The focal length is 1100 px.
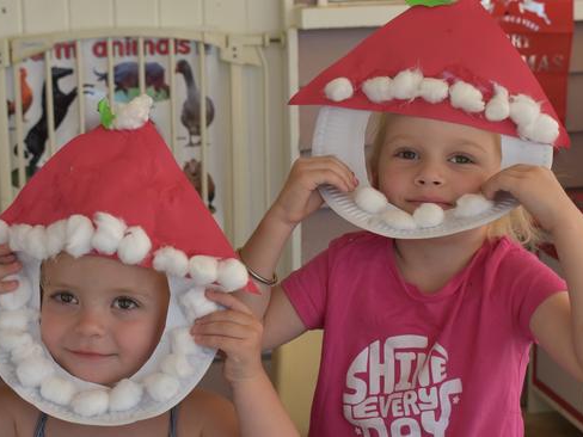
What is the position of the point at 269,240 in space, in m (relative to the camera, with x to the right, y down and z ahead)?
(-0.03, 0.03, 1.40)

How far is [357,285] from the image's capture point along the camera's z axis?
142 centimetres

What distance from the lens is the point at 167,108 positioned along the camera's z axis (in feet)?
8.89

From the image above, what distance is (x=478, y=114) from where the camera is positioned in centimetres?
127

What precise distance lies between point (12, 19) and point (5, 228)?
155cm

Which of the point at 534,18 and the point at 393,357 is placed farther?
the point at 534,18

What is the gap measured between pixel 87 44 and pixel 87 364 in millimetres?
1595

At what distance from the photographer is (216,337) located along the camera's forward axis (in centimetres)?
116

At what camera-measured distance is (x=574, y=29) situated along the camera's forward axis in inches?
112

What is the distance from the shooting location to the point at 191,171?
2.77 m

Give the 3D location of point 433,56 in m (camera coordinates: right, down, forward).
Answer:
(0.16, -0.19, 1.28)

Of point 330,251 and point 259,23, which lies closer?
point 330,251

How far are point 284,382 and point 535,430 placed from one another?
4.37 feet

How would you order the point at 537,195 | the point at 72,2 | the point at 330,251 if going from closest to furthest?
the point at 537,195
the point at 330,251
the point at 72,2

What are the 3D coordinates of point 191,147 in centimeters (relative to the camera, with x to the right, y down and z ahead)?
(-25, -18, 275)

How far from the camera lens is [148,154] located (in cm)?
119

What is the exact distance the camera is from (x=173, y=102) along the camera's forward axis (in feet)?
8.81

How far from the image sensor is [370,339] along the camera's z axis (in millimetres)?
1382

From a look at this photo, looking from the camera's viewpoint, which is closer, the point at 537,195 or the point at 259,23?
the point at 537,195

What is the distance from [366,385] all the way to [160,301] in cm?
30

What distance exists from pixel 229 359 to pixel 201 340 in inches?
1.6

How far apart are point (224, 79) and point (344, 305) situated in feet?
4.66

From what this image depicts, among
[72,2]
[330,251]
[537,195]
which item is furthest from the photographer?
[72,2]
